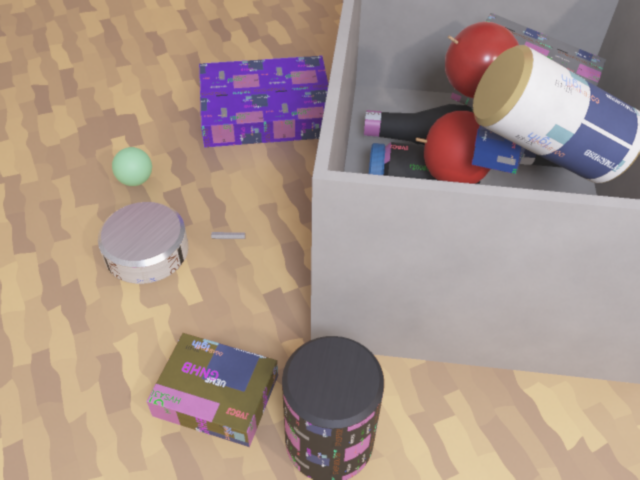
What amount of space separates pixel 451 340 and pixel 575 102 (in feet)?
0.73

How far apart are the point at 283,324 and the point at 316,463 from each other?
15.8cm

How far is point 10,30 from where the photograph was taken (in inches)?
37.31

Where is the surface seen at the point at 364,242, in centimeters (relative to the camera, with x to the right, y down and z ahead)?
(3.3, 0.2, 50.6)

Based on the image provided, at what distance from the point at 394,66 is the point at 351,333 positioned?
391mm

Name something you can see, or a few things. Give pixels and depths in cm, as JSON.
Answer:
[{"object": "ball", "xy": [132, 166], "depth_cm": 72.8}, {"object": "can", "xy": [143, 242], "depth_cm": 66.2}]

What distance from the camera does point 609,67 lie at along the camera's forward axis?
0.76m

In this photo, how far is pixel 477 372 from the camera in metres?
0.62

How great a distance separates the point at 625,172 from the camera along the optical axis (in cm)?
67.9

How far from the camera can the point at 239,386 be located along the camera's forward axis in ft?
1.87

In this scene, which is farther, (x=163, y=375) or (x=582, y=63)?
(x=582, y=63)

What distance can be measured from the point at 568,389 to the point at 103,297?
1.449 feet

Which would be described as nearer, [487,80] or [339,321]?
[487,80]

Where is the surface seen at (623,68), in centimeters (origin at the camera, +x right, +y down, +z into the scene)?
(31.7, -17.9, 71.3)

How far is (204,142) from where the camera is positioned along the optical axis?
79.4 cm

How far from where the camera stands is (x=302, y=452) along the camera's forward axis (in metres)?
0.52

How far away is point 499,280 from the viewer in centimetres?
52.2

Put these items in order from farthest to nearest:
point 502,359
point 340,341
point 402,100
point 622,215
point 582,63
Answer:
point 402,100 > point 582,63 > point 502,359 > point 340,341 > point 622,215
